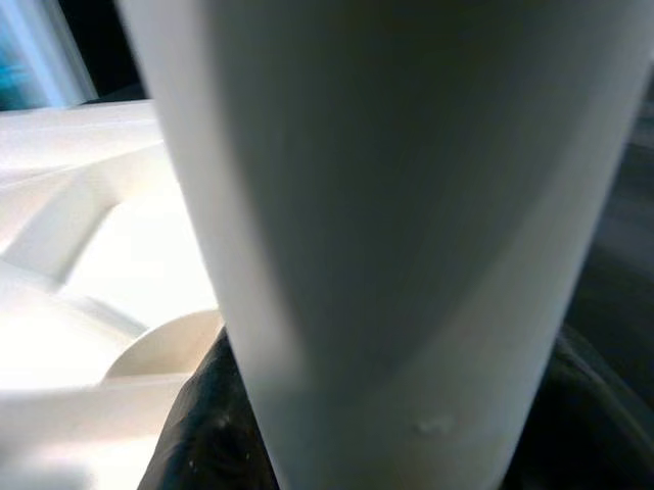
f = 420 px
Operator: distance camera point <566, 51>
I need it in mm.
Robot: Relative to the camera, point <566, 51> sits at a depth of 40 mm.
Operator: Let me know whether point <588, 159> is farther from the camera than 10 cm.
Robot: nope
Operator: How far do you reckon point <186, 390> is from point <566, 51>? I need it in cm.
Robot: The estimated distance from point <566, 51> to point <186, 390> is 6.4 cm.
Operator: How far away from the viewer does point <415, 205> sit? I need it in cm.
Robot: The camera sees point <415, 205> at a depth of 4.4 cm.
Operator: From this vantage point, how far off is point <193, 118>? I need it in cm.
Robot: The estimated depth of point <193, 118> from the camera is 5.0 cm.
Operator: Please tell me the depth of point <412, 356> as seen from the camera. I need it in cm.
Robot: The depth of point <412, 356> is 5.3 cm.
